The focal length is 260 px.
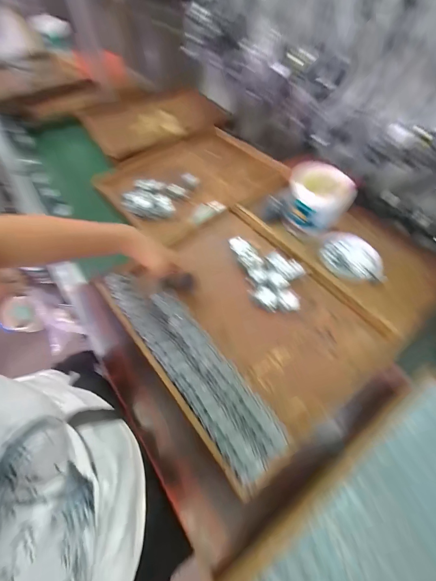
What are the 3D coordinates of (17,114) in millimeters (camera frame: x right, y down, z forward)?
(-794, -696, 1011)

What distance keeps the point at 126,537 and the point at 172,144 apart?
0.972 meters

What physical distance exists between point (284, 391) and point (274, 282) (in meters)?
0.220

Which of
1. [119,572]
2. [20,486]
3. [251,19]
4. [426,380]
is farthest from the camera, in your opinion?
[251,19]

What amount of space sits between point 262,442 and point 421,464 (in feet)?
0.760

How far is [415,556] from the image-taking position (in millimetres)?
320

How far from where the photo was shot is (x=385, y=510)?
0.359 meters

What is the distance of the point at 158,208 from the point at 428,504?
0.802 m

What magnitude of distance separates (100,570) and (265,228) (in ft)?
2.120

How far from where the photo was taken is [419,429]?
0.398m

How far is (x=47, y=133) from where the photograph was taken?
40.60 inches

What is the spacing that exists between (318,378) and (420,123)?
0.509m

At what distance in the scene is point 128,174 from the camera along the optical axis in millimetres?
846

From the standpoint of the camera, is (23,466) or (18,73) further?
(18,73)

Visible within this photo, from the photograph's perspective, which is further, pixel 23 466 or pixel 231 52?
pixel 231 52

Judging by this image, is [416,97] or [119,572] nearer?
[119,572]

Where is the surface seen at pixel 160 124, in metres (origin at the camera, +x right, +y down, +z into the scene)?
(-0.230, -0.667, 1.026)

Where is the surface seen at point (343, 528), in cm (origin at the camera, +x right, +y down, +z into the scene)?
(17.3, 32.8, 35.3)

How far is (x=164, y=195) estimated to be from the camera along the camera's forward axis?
2.516 ft

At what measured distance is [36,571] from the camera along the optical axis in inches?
7.18

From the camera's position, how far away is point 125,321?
52.7cm

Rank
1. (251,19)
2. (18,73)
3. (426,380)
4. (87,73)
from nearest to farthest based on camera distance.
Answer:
(426,380) < (251,19) < (18,73) < (87,73)

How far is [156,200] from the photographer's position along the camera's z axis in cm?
74.8
